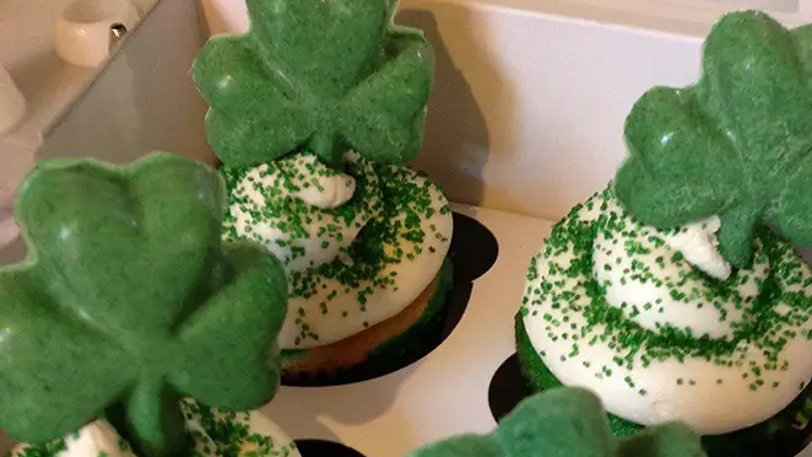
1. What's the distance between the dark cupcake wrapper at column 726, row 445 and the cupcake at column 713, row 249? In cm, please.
Roughly 4.8 cm.
